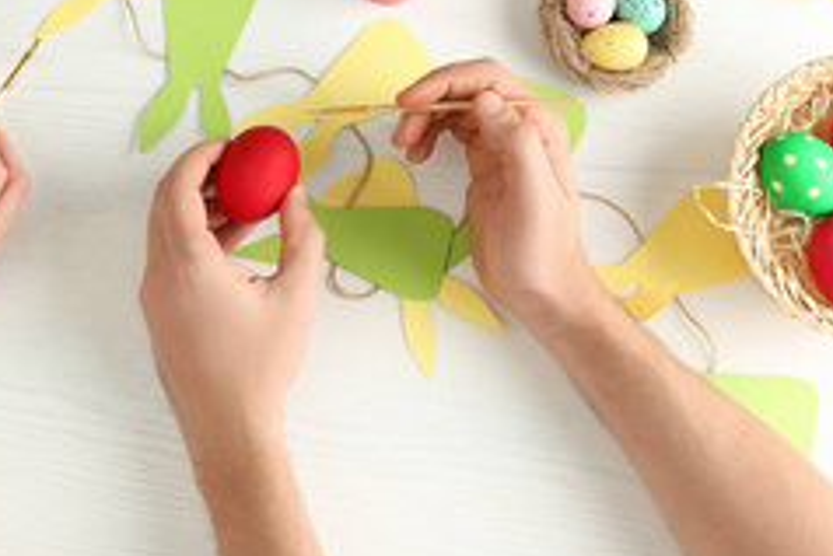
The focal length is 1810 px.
[INFO] depth of the bowl of colored eggs @ (x=614, y=19): 101 cm.
[INFO] the wooden paintbrush @ (x=425, y=110) depth from viewpoint: 97 cm.
[INFO] max dimension of the wooden paintbrush @ (x=425, y=110): 15 cm.
